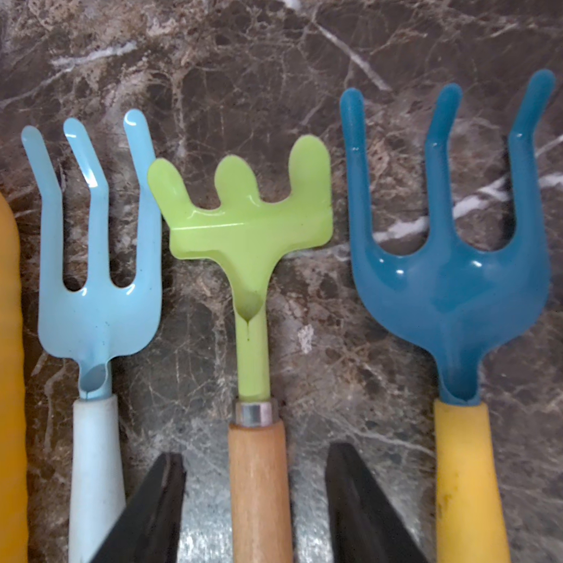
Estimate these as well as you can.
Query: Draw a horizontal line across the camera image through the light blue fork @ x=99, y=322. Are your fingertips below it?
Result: yes
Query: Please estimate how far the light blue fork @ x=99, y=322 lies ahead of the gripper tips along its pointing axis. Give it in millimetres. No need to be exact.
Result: approximately 74 millimeters
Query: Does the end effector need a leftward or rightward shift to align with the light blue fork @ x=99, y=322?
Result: left
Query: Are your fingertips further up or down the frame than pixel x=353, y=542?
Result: up
